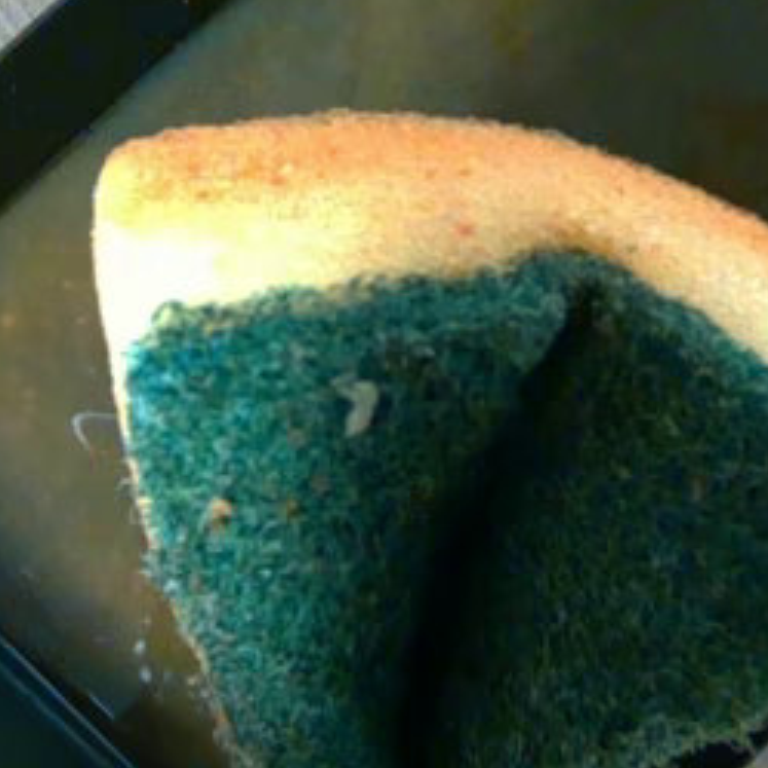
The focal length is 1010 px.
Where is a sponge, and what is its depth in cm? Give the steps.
Position in the image: (541, 433)
Edges: (352, 115), (682, 753)
Apparent size = sqrt((682 - 352)^2 + (753 - 115)^2) = 718 px
True size: about 4.6 cm
Distance from the camera = focal length * true size / apparent size = 1010 * 4.6 / 718 = 6.5 cm
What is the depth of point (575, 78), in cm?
22.0
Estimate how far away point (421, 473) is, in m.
0.063
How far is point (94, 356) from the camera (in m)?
0.208
